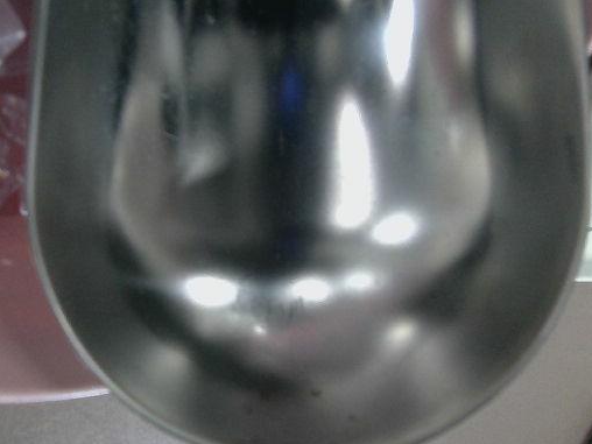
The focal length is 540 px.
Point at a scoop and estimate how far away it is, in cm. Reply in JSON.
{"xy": [307, 171], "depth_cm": 11.2}
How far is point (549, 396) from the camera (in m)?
0.328
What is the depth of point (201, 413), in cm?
9.5
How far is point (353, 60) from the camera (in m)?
0.116
